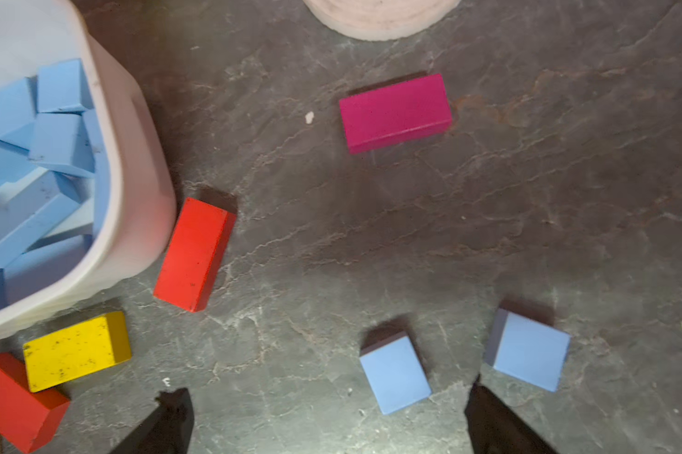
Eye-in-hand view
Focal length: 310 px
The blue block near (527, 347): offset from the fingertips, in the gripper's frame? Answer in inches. right by 4.0in / down by 1.2in / forward by 2.2in
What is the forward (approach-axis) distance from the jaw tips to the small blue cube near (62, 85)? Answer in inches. 5.7in
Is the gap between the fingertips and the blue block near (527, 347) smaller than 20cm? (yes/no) yes
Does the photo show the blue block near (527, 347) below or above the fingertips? above
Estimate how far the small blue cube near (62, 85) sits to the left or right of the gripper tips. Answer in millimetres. left by 165mm
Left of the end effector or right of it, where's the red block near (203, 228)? left
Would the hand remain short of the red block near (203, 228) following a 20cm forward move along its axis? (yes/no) no
